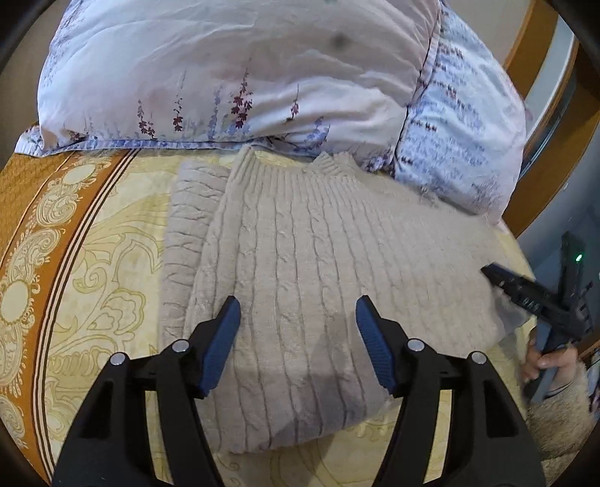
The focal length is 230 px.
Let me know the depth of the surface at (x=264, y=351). Looks like 10.7 cm.
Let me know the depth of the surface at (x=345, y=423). Looks like 9.4 cm.
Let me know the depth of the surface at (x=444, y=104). Looks like 25.5 cm.
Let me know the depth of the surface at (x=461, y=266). Looks like 21.0 cm.
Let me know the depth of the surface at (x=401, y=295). Looks like 15.5 cm.
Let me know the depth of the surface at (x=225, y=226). Looks like 14.6 cm.
